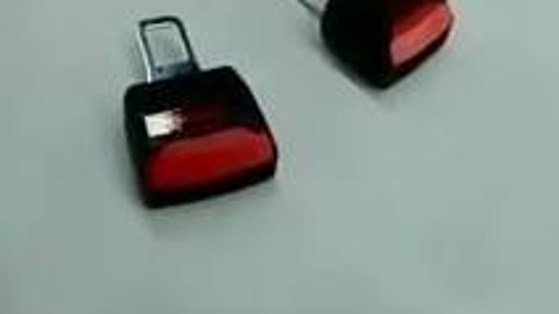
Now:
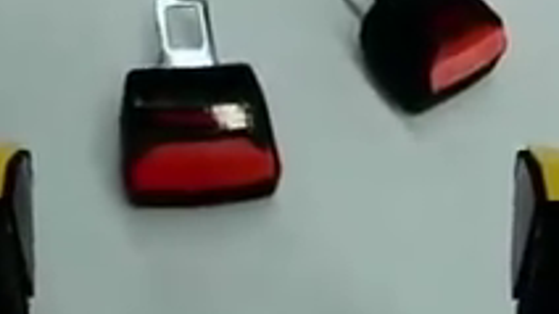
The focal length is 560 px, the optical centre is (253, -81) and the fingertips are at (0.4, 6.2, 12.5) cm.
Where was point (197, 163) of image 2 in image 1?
[203, 158]
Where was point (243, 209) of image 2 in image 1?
[249, 194]
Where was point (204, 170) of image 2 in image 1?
[210, 163]
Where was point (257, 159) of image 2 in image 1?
[256, 147]
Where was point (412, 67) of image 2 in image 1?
[374, 49]
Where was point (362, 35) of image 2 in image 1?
[323, 29]
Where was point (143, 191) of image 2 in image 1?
[158, 190]
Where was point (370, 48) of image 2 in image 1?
[332, 39]
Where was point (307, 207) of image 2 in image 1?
[305, 185]
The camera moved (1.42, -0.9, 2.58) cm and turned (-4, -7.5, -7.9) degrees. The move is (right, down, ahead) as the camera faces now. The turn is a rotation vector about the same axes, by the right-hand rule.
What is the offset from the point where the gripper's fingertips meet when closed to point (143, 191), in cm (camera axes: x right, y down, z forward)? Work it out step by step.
Same point in image 1: (158, 190)
Lens distortion: significant, but it mostly cancels in the depth
With the camera's turn undone = (158, 190) rotated by (4, 7.5, 7.9) degrees = (202, 129)
Disparity in y = 129 - 191 = -62 px
Pixels from centre = 129 - (-81) = 210 px
Depth = (focal length · move down - pixels from centre · move ahead) / disparity = (560 · (-0.9) - 210 · 2.58) / (-62) = (-504 - 541.8) / (-62) = -1045.8 / (-62) = 16.9 cm
Right of the camera ≈ -3.7 cm
Down from the camera ≈ 9.1 cm
Offset = (right, down, depth) - fingertips = (-3.7, 9.1, 16.9) - (0.4, 6.2, 12.5) = (-4.1, 2.9, 4.4) cm
Between the fingers? no
